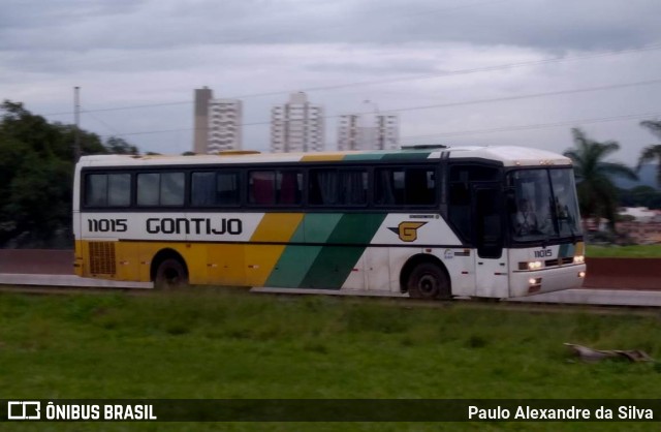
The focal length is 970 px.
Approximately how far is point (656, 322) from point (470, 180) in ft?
16.6

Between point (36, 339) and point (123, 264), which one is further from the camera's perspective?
point (123, 264)

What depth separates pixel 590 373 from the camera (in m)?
10.7

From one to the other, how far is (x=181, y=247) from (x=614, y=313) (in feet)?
32.4

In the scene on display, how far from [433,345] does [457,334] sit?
2.56 feet

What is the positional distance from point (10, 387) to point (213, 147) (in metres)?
61.1

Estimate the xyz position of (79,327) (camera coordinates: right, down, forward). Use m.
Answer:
(-3.87, 1.71, 14.94)

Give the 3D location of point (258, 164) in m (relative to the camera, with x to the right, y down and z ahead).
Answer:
(-1.52, -1.09, 20.61)

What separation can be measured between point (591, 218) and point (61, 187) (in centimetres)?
2710

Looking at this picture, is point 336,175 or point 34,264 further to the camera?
point 34,264

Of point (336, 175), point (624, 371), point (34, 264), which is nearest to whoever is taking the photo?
point (624, 371)

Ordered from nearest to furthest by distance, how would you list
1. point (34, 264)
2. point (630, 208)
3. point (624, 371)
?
1. point (624, 371)
2. point (34, 264)
3. point (630, 208)

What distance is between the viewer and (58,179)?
38.0m

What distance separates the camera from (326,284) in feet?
64.5

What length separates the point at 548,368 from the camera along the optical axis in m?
11.0

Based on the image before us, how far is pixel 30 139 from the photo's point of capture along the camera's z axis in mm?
41906

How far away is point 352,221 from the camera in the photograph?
19266 millimetres

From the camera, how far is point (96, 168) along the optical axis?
22.9 metres

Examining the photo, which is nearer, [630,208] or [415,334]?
[415,334]

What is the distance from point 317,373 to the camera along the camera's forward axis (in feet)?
35.0

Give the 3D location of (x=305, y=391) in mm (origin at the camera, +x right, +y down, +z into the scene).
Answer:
(-252, 1742, 9664)

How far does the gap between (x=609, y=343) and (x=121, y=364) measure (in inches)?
245

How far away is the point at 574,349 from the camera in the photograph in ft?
38.5
